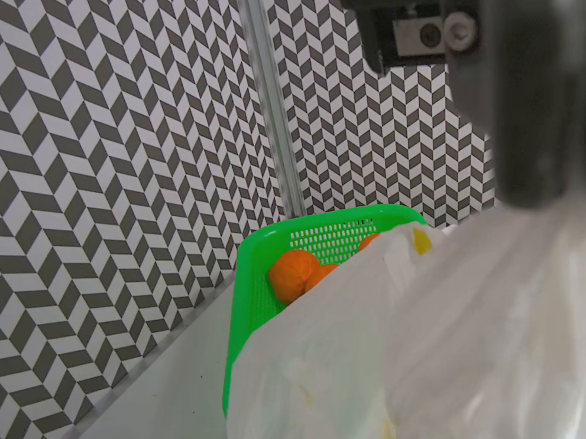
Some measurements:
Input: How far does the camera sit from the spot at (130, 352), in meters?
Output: 0.586 m
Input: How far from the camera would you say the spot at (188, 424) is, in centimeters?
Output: 48.7 cm
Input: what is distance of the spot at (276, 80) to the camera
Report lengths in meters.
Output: 0.797 m
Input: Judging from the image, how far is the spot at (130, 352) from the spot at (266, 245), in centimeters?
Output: 20.3 cm
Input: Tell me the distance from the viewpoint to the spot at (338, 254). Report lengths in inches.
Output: 24.6 in
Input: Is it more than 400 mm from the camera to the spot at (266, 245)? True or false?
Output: True
